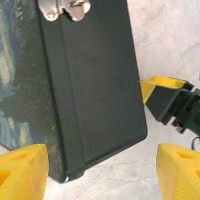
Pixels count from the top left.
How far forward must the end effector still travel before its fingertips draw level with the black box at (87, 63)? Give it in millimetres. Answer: Roughly 83 millimetres.
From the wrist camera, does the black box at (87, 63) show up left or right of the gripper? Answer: Left.
